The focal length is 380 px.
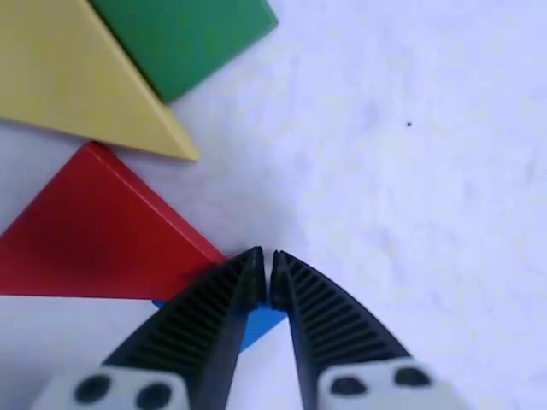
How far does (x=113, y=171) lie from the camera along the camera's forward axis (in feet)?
0.347

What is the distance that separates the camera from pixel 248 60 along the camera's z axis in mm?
105

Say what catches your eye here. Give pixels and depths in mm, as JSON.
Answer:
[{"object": "green square", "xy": [184, 39], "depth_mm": 95}, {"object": "red triangle", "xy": [94, 248], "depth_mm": 113}]

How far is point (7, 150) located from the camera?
0.114m

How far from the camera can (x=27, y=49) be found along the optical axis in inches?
3.55

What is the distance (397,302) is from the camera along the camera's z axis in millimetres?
131

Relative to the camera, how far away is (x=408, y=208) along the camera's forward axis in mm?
120

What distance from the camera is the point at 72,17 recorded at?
8.8 centimetres

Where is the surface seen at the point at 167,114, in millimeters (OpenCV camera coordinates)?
(-31, -24, 103)

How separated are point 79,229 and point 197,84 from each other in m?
0.054

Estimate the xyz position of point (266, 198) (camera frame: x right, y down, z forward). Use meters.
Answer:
(-0.005, -0.002, 0.119)

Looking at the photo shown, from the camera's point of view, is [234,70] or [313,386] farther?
[234,70]

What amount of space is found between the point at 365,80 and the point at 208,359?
0.269 feet

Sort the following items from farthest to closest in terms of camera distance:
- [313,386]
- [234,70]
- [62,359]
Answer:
[62,359] → [234,70] → [313,386]

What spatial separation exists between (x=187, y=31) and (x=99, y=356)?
4.50 inches

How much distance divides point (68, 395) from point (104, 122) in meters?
0.062

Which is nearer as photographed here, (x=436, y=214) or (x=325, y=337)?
(x=325, y=337)

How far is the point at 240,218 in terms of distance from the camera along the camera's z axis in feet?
0.397
